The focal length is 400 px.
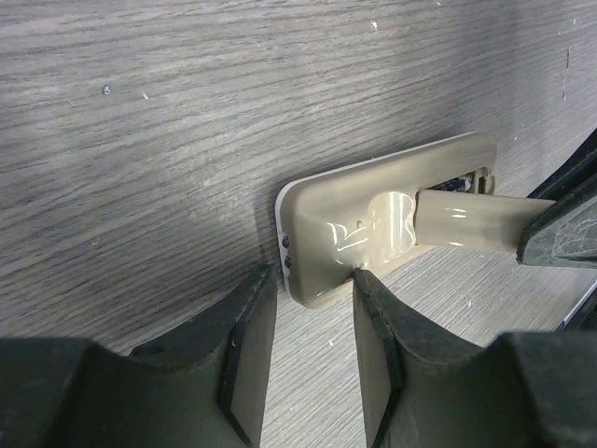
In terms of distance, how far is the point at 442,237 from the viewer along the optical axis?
0.549 ft

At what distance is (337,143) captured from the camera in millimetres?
160

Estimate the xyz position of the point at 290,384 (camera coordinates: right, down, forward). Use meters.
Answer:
(-0.003, 0.069, 0.174)

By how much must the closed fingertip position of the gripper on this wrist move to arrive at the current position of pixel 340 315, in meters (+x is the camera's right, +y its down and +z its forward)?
(0.014, 0.023, 0.035)

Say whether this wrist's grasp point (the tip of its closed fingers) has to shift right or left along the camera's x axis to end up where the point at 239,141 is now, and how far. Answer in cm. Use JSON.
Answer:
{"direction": "left", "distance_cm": 2.4}

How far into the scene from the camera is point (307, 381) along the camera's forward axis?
0.18 meters

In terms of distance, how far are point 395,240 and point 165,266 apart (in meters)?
0.09

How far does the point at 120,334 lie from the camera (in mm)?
124

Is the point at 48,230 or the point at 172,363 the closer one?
the point at 172,363

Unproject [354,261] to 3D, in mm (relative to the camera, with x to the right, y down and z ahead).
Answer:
(21, 14, 150)

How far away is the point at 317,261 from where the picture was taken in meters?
0.14

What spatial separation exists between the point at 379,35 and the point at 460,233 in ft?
0.29

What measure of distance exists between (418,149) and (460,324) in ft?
0.47

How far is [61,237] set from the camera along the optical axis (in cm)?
10.8

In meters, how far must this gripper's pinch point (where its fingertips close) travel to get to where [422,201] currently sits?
0.06

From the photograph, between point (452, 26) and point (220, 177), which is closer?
point (220, 177)

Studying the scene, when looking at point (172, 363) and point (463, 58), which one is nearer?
point (172, 363)

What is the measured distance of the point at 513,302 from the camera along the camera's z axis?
1.022ft

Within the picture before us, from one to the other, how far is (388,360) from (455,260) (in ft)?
0.61

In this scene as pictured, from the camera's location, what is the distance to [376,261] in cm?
15.7

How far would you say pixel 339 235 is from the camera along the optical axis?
0.471ft

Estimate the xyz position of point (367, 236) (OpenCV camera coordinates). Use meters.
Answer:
(0.026, 0.005, 0.151)

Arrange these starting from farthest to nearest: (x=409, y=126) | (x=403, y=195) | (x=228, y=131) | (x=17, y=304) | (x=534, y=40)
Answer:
1. (x=534, y=40)
2. (x=409, y=126)
3. (x=403, y=195)
4. (x=228, y=131)
5. (x=17, y=304)

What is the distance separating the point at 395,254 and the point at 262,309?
0.242 ft

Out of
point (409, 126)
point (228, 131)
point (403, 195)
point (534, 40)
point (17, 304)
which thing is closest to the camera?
point (17, 304)

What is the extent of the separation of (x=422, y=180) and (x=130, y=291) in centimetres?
11.8

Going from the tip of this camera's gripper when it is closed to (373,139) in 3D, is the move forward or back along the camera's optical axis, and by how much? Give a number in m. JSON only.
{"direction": "forward", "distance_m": 0.023}
